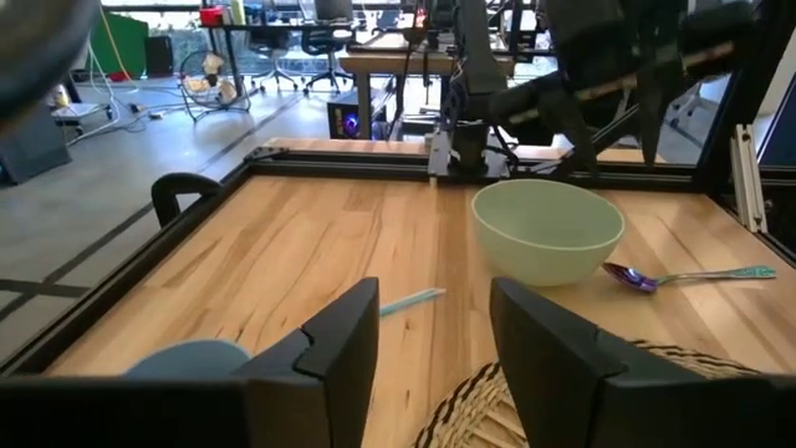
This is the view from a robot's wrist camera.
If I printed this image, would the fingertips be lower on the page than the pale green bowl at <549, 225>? Yes.
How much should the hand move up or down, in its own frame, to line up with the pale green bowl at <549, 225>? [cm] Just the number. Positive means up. -11.2
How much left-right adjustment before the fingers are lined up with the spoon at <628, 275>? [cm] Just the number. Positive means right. 23.4
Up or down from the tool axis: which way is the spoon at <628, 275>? down
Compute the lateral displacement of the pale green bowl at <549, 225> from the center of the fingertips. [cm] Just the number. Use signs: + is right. 17.2
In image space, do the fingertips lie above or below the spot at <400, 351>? Above.
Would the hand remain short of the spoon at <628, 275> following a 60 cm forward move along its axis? No.
